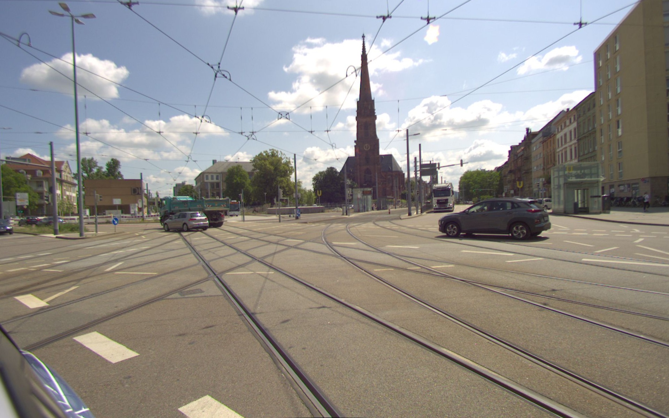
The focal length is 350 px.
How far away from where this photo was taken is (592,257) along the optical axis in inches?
358

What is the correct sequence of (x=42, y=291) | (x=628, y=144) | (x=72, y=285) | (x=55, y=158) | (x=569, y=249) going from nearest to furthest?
(x=42, y=291) < (x=72, y=285) < (x=569, y=249) < (x=55, y=158) < (x=628, y=144)

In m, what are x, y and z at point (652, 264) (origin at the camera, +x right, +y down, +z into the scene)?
(7.35, 1.25, 7.90)

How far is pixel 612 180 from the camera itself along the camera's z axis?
48.5 m

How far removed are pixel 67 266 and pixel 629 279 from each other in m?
15.1

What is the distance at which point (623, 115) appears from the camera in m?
43.7

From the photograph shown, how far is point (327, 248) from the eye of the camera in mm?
13902

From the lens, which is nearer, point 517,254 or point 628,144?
point 517,254

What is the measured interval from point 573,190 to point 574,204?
123 centimetres

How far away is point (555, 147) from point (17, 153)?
287ft

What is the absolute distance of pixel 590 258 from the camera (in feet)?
29.5

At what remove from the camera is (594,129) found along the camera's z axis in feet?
177

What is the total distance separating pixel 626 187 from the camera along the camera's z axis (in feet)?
144

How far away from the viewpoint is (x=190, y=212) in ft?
97.4

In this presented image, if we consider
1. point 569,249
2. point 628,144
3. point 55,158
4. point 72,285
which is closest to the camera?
point 72,285

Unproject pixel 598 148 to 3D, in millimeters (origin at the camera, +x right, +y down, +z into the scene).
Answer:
(40326, -8709, 52179)

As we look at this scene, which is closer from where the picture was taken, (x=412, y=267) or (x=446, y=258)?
(x=412, y=267)

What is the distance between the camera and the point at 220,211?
2896 cm

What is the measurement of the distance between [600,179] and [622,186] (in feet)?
72.7

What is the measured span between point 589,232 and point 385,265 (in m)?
13.5

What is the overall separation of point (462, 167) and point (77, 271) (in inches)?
1573

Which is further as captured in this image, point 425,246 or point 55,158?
point 55,158

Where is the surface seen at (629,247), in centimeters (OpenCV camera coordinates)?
(914, 118, 1059)
